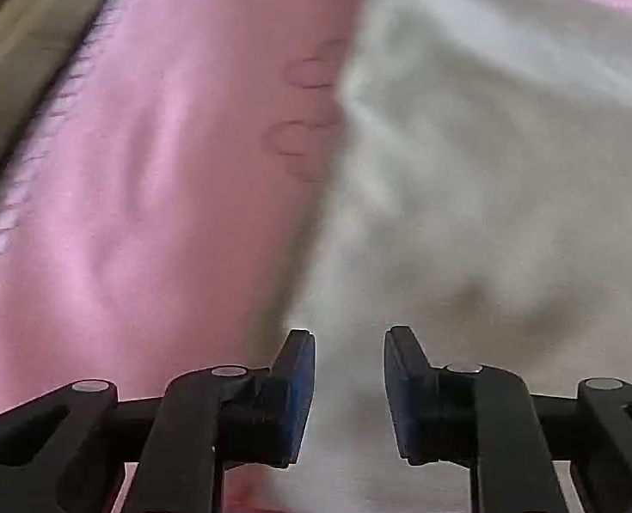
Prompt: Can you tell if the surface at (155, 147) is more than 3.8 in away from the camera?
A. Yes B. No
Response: A

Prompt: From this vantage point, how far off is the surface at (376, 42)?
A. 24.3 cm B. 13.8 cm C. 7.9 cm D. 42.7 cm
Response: A

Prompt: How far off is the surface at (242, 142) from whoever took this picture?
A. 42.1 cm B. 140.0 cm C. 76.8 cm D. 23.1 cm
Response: D

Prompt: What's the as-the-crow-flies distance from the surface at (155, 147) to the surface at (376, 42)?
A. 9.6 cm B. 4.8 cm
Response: A

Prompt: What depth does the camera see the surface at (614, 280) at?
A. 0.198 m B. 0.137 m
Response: A

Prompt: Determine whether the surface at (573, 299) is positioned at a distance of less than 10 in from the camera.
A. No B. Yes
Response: B

